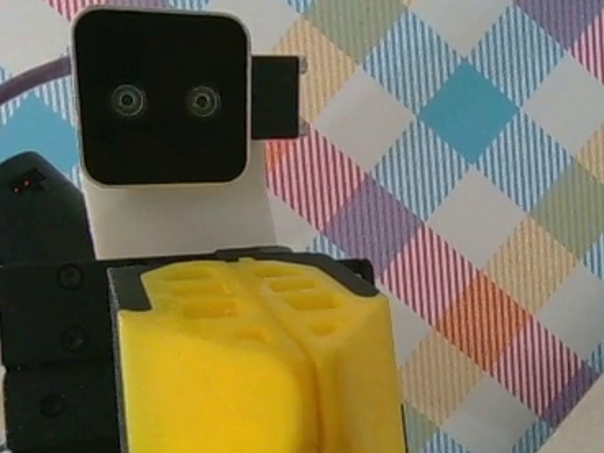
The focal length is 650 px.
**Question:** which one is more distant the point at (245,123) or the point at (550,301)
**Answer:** The point at (550,301).

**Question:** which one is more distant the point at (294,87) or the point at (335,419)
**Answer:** The point at (294,87).

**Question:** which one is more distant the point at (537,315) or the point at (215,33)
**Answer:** The point at (537,315).

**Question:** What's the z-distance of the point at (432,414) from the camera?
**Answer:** 75.3 centimetres.

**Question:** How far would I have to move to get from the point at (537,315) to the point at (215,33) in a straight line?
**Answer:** 68.8 centimetres.

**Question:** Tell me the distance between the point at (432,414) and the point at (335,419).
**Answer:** 70.7 centimetres.

